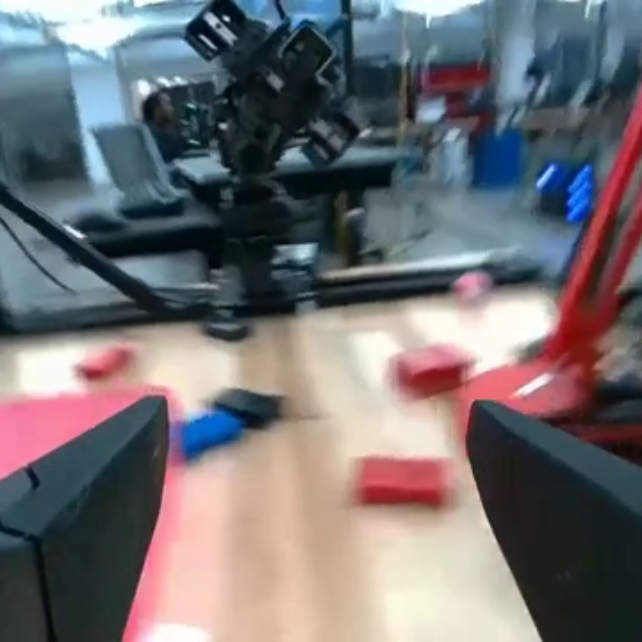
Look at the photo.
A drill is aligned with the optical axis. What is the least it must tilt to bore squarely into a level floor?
Approximately 69°
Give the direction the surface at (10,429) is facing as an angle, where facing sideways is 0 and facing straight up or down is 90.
Approximately 3°
